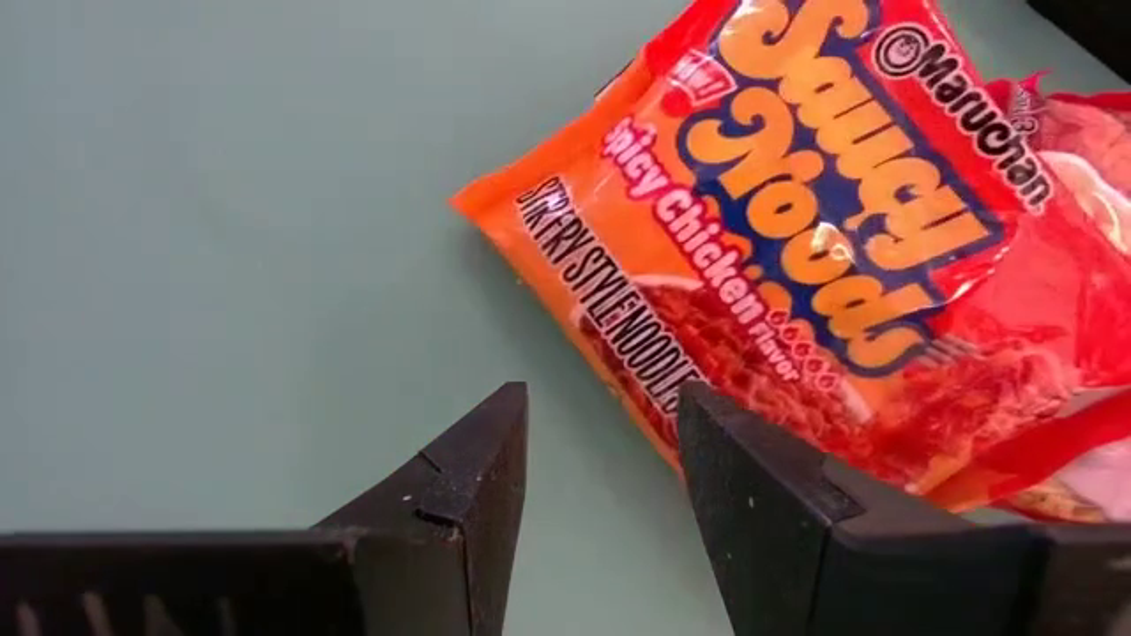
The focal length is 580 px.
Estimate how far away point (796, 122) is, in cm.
13.3
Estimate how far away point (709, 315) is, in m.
0.14
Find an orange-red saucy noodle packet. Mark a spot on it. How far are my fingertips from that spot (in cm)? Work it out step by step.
Where the fingertips would meet: pixel (623, 417), depth ≈ 10.9 cm
Orange-red saucy noodle packet: pixel (774, 230), depth ≈ 13.7 cm
Forward = object depth - fingertip depth = 13.7 - 10.9 = 2.8 cm
Right of the fingertips ≈ 3.9 cm
Down from the fingertips ≈ -4.0 cm
Distance = √(forward² + right² + down²) = √(2.8² + 3.9² + (-4.0)²) = 6.2 cm
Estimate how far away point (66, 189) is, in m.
0.16
